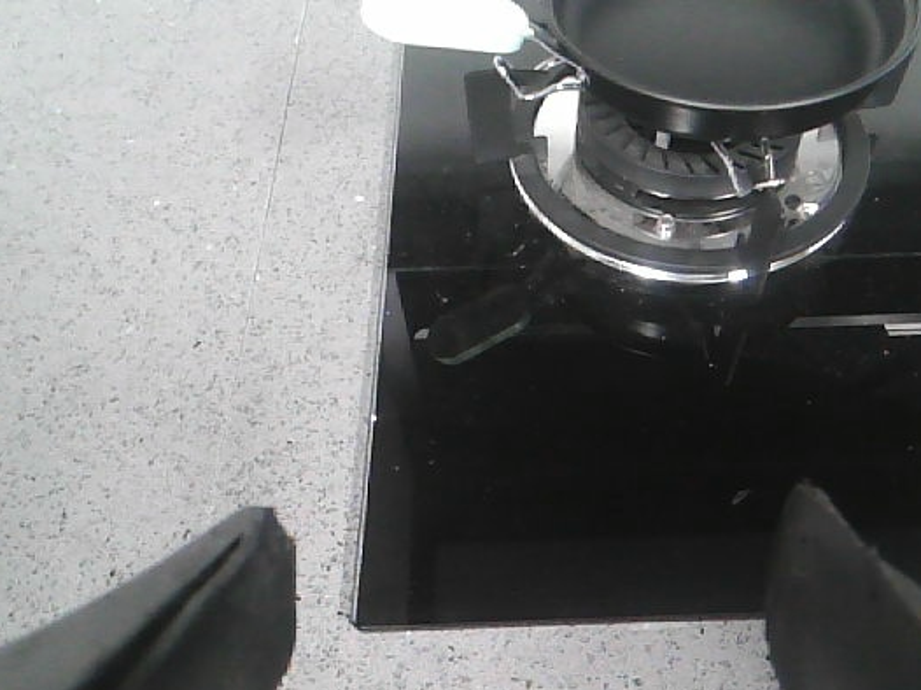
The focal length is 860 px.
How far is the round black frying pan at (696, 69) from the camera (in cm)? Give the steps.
True size ~ 12.8 cm
Edges: (585, 70), (902, 70)
Apparent size = 902 - 585 = 317 px
Distance from the camera = focal length * true size / apparent size = 860 * 12.8 / 317 = 34.7 cm
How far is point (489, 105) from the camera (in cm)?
38.7
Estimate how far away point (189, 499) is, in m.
0.34
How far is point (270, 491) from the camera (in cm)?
33.9
